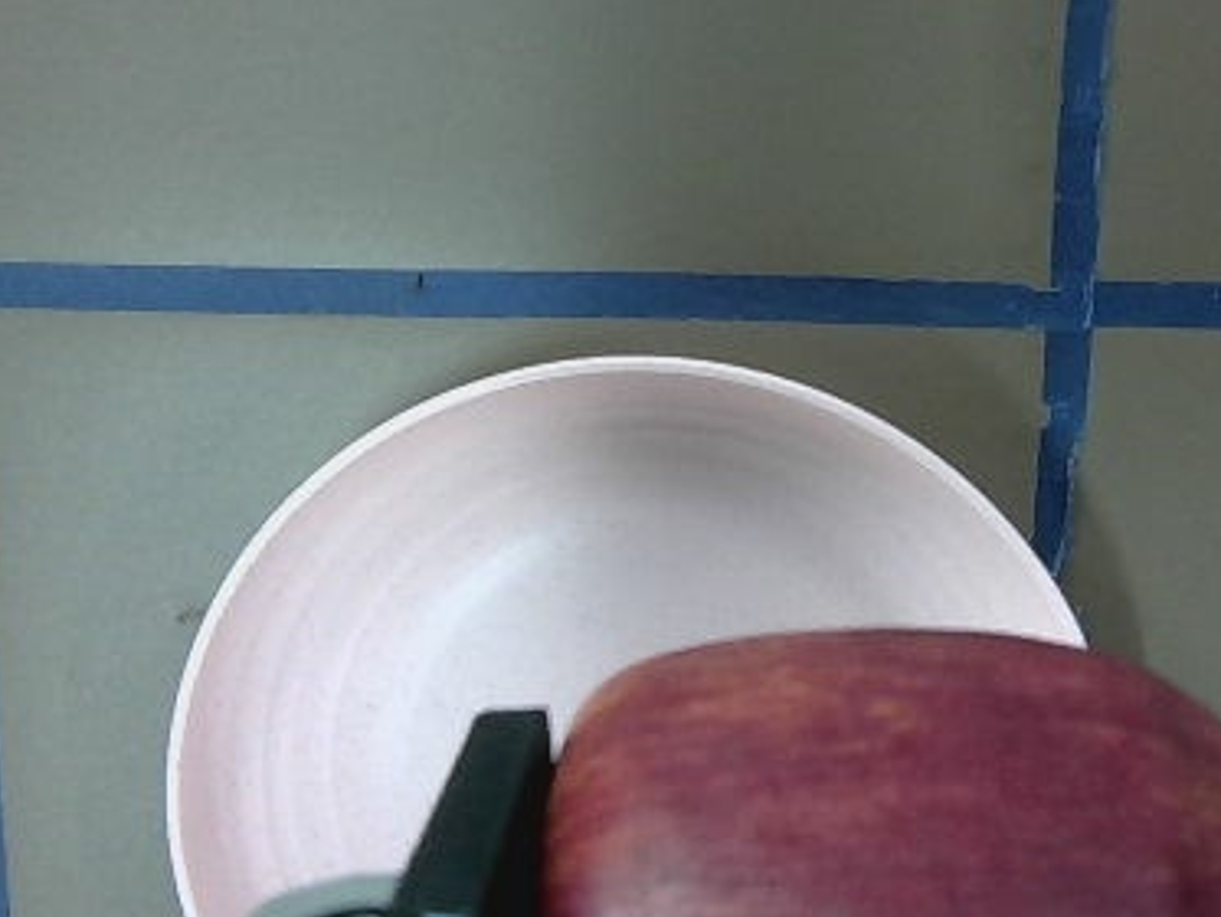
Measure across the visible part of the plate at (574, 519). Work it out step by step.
Actual size ≈ 16.4 cm
Edges: (173, 738), (930, 455)
Size in the image = √((930 − 173)² + (738 − 455)²) = 808 px
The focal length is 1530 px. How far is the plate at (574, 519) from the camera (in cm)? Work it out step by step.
Distance from the camera = focal length × actual size ÷ size in the image = 1530 × 16.4 ÷ 808 = 31.1 cm
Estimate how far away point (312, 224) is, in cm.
31.9
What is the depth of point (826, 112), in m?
0.314
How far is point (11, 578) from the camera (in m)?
0.334
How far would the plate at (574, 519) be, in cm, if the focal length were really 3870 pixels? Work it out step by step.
Distance from the camera = focal length × actual size ÷ size in the image = 3870 × 16.4 ÷ 808 = 78.5 cm
